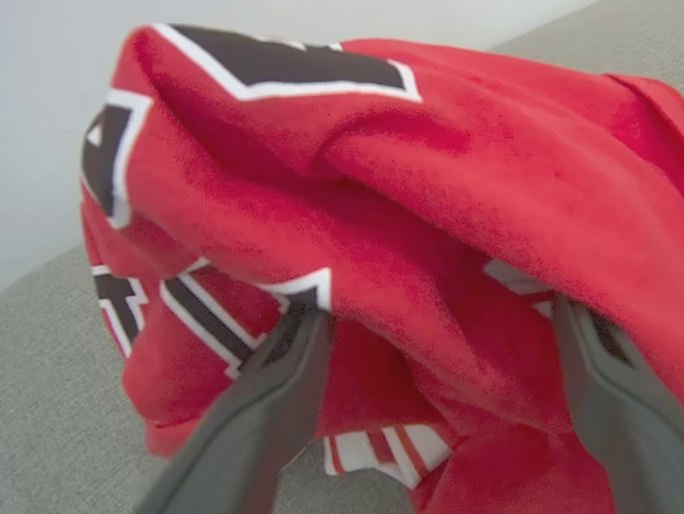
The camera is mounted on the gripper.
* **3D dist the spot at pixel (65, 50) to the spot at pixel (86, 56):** 1.1 centimetres.
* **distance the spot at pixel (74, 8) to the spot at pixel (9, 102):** 6.9 centimetres.
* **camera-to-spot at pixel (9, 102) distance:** 35.9 centimetres.
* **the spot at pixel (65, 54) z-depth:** 36.0 centimetres.
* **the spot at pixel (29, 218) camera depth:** 40.2 centimetres.
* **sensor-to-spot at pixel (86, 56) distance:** 36.6 centimetres.
